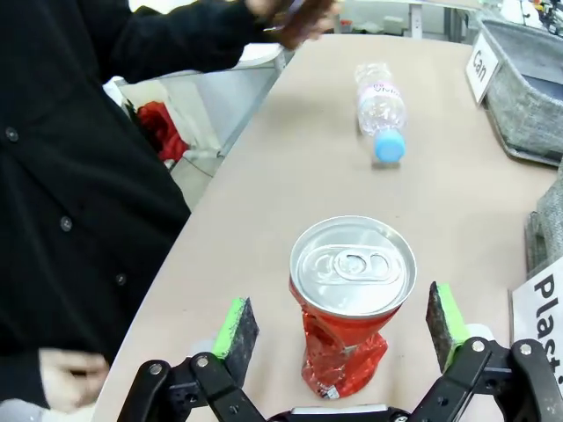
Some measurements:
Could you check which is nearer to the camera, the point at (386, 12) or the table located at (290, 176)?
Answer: The table located at (290, 176).
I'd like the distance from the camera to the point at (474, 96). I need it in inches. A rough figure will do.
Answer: 15 inches.
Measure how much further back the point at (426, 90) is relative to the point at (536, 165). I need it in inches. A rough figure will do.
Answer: 5 inches.
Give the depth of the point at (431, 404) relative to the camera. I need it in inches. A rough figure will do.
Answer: 3 inches.
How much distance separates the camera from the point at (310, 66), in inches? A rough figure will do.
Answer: 20 inches.
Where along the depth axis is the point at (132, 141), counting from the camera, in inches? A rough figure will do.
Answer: 13 inches.
